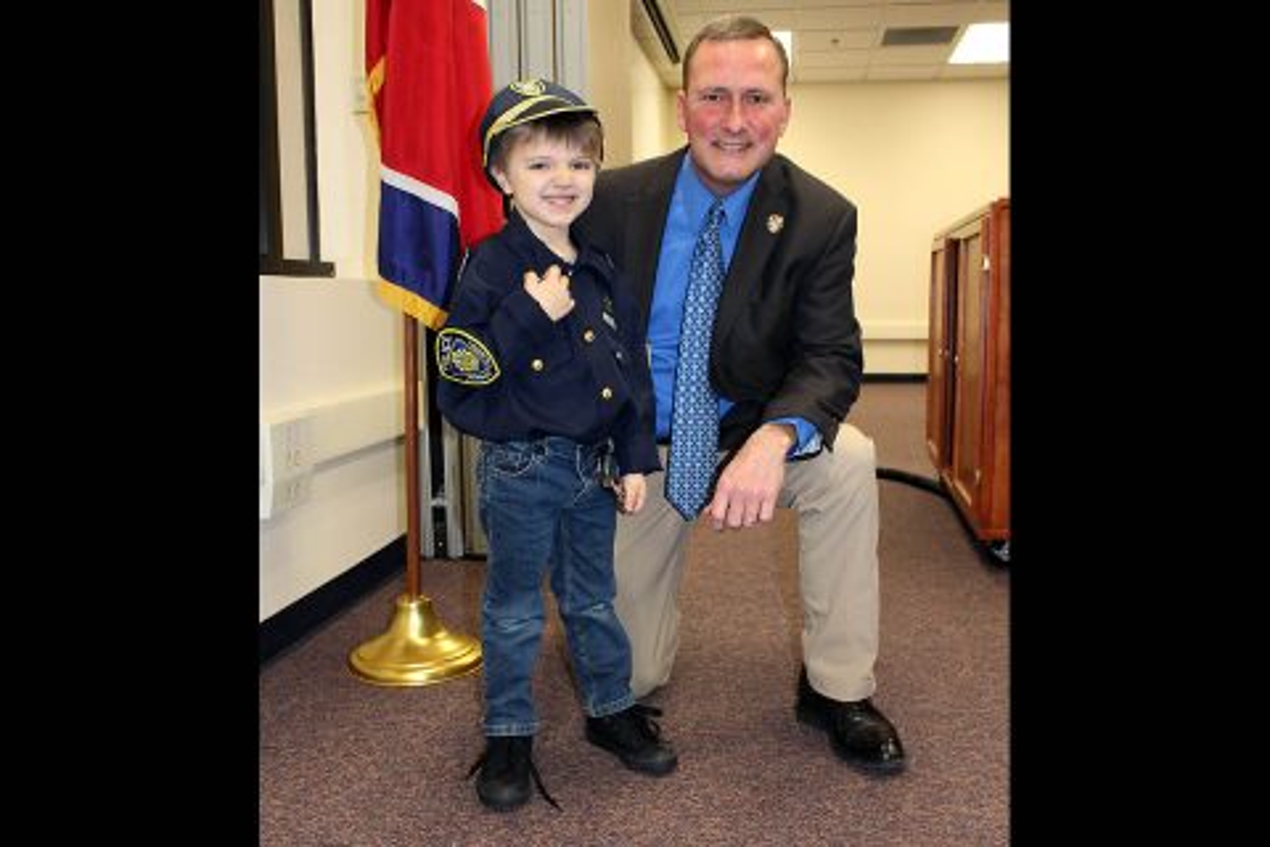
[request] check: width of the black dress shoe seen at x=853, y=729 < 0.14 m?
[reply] yes
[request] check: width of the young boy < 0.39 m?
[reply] yes
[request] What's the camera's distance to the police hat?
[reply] 2.10 m
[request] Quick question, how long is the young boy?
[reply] 1.06 m
